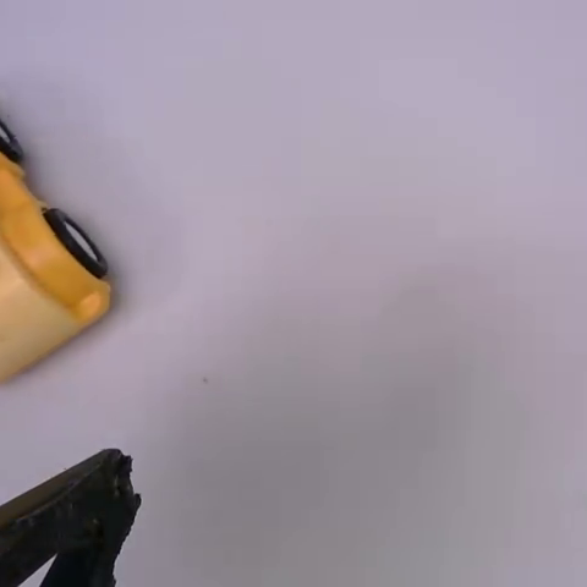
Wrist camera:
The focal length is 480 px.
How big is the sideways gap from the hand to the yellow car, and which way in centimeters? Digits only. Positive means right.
-9.4
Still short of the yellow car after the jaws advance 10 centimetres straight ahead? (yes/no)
no
